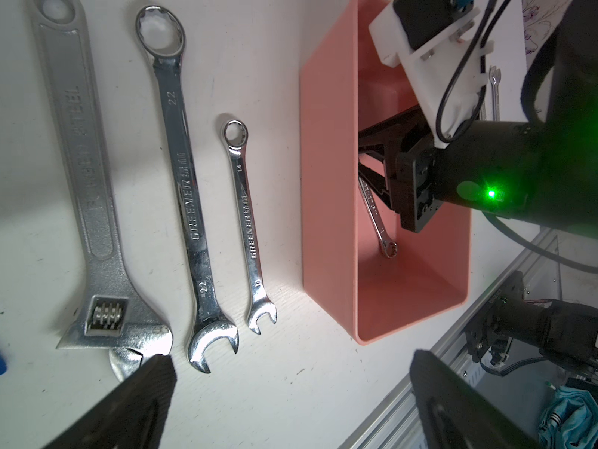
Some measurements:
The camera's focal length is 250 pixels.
The z-distance from the camera to the surface at (x=225, y=400) is 0.223 m.
The z-distance from the camera to the surface at (x=207, y=113) is 0.197 m.
The z-distance from the camera to the surface at (x=172, y=261) is 0.193 m.
The z-distance from the camera to the surface at (x=134, y=417) is 0.073 m.
The z-distance from the camera to the surface at (x=74, y=402) is 0.168 m.
The z-distance from the camera to the surface at (x=531, y=133) is 0.150 m.
In camera coordinates, the surface at (x=147, y=49) has a depth of 0.170 m.
The distance of the surface at (x=172, y=261) from the surface at (x=531, y=133) is about 0.252 m.
